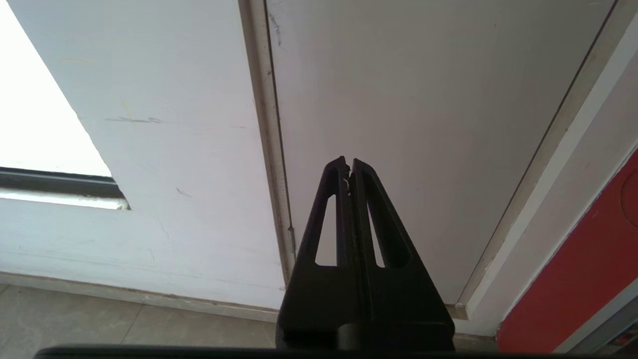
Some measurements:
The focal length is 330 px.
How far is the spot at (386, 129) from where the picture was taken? ~24.8 in
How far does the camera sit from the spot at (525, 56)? ~20.0 in
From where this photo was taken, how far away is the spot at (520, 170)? ~25.3 in
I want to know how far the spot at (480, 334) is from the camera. ~39.8 in
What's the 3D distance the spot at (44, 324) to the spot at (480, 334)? ~58.2 in
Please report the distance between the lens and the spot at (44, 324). ~44.8 in
